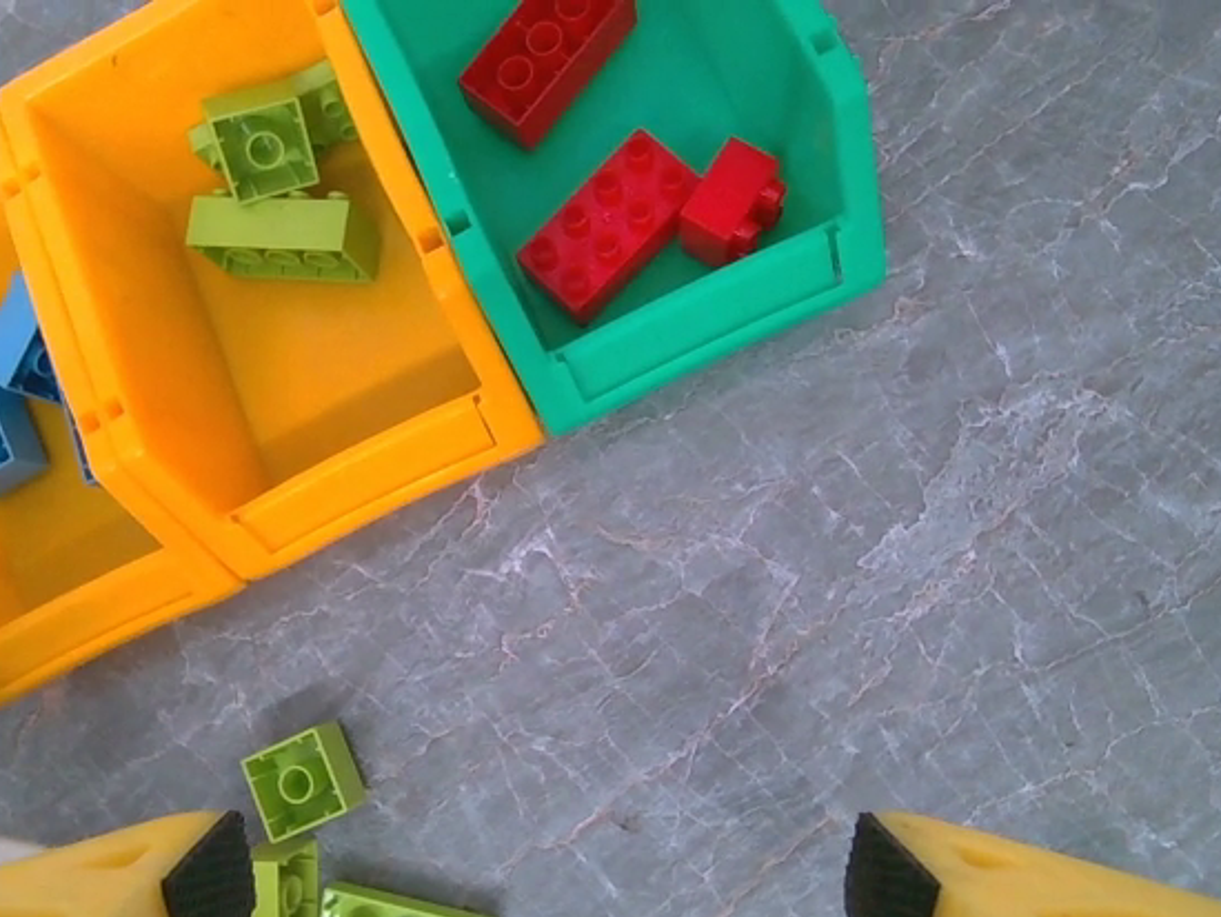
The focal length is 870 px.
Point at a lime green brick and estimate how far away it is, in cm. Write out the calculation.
Position in the image: (305, 782)
Edges: (256, 801), (353, 762)
Size in pixels = √((353 − 256)² + (801 − 762)²) = 105 px
True size ≈ 3.7 cm
Depth = focal length × true size ÷ size in pixels = 870 × 3.7 ÷ 105 = 30.7 cm
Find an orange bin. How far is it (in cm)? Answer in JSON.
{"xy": [271, 416], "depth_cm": 34.2}
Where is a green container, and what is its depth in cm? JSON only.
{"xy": [709, 72], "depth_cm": 32.1}
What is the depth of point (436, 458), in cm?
29.2
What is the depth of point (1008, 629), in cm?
28.8
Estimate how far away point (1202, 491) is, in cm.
28.1
